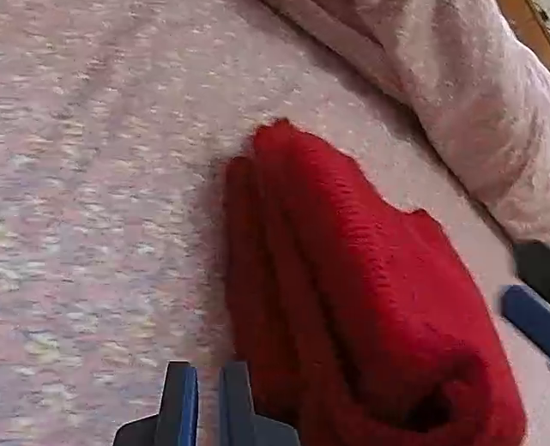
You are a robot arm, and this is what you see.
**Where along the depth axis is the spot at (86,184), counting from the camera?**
19.7 cm

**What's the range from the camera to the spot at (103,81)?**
23.0 cm

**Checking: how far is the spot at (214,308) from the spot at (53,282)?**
7.9 cm

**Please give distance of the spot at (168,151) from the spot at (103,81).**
4.6 cm

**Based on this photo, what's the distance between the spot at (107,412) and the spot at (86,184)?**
8.8 cm

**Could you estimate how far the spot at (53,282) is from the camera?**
16.8 cm

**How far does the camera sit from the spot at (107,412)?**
16.2 cm

